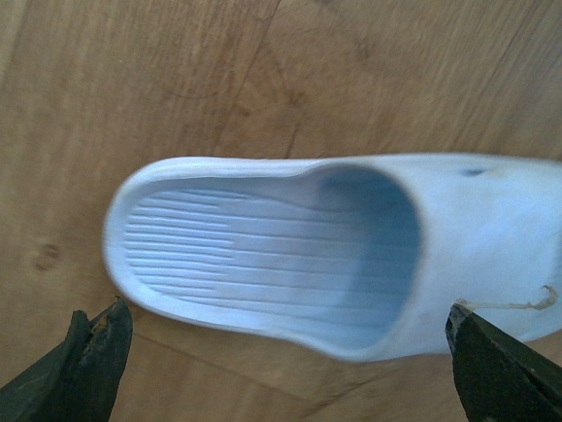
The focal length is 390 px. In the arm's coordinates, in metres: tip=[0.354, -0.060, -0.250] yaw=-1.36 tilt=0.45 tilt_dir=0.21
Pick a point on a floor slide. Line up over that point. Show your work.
Floor slide: at (271, 251)
Going straight down, the gripper lands at: (265, 261)
Gap right in the image ≈ 0.002 m
Gap up in the image ≈ 0.005 m
Image right, in the arm's axes = (cos(yaw), sin(yaw)) = (cos(-1.36), sin(-1.36)) = (0.209, -0.978)
Image up, in the arm's axes = (-sin(yaw), cos(yaw)) = (0.978, 0.209)
Move = gap right × image right + gap up × image up = 0.002 × (0.209, -0.978) + 0.005 × (0.978, 0.209) = (0.005, -0.001) m
Goal = tip + move = (0.354, -0.060) + (0.005, -0.001) = (0.359, -0.061) m
Length of the move = √(0.005² + (-0.001)²) = 0.005 m
Lined up already (within 0.02 m)? 0.005 < 0.02, so yes
